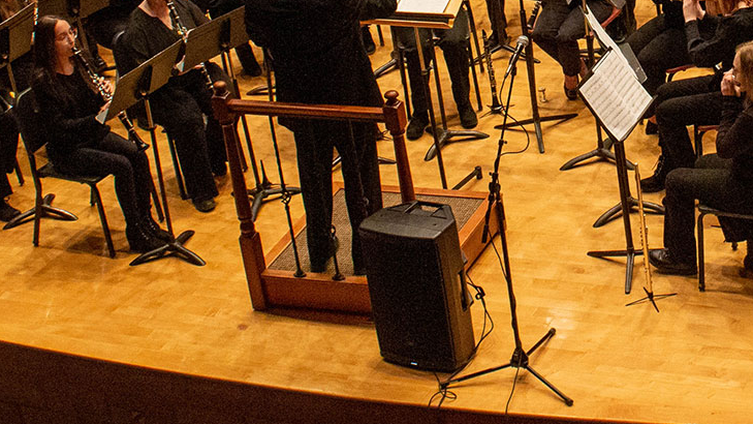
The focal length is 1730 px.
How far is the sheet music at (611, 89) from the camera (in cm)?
648.8
